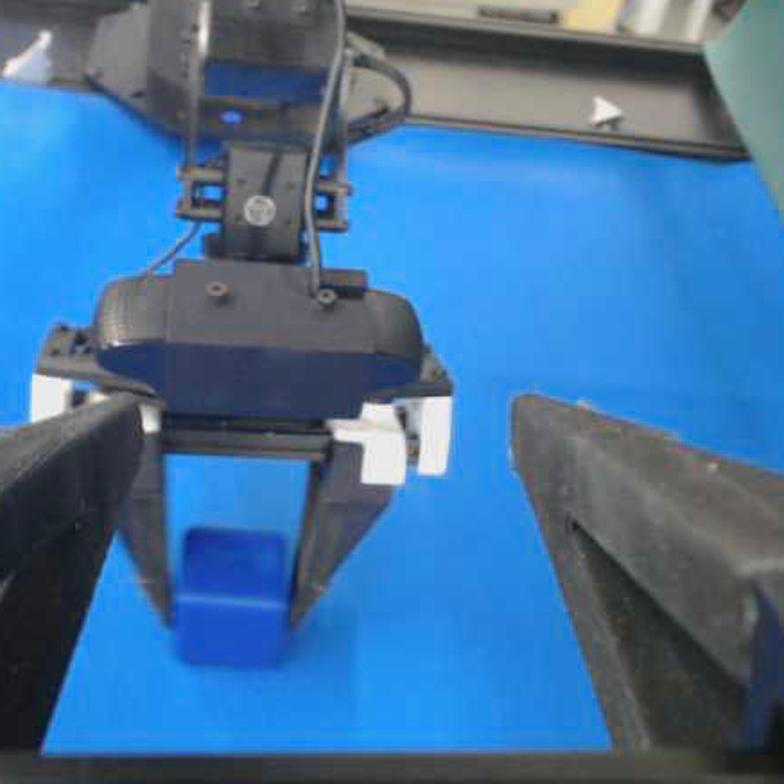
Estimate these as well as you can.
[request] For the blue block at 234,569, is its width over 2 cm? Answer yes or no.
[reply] Yes.
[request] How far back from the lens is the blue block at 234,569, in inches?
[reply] About 16.9 in from the camera.
